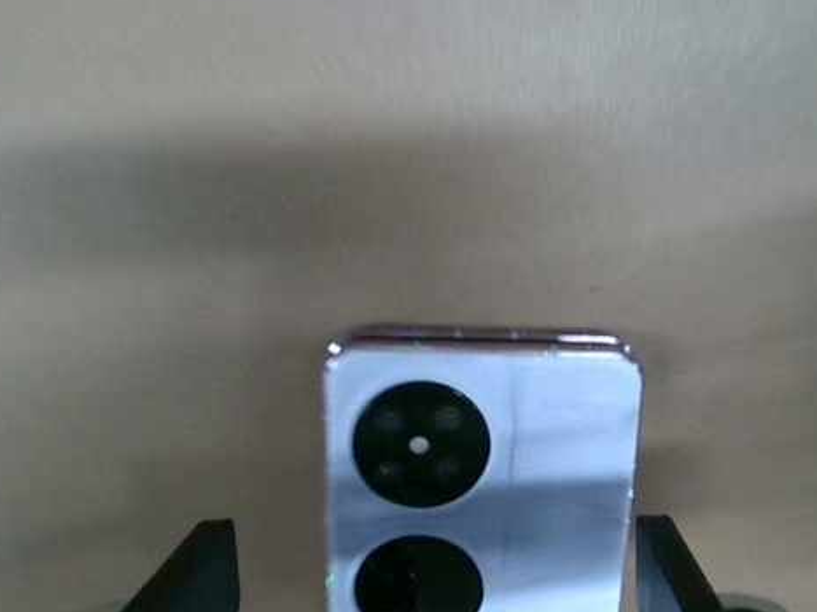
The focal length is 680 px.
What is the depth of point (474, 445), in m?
0.154
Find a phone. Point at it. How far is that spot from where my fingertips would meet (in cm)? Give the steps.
Where the fingertips would meet: at (437, 528), depth ≈ 16.4 cm
Phone: at (483, 445), depth ≈ 15.4 cm
Ahead = object depth - fingertip depth = 15.4 - 16.4 = -1.0 cm
Right of the fingertips ≈ 1.1 cm
Down from the fingertips ≈ -2.3 cm
Straight-line distance = √(ahead² + right² + down²) = √((-1.0)² + 1.1² + (-2.3)²) = 2.7 cm
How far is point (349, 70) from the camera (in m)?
0.150
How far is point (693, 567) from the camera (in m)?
0.123
